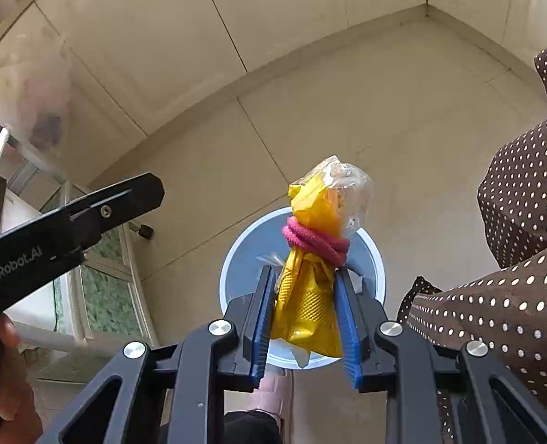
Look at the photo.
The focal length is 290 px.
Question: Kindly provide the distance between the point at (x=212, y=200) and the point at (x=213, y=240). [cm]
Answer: Around 12.5 cm.

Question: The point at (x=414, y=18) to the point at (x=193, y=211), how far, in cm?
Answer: Around 120.0 cm, point to point.

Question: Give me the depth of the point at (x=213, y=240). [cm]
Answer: 78.0 cm from the camera.

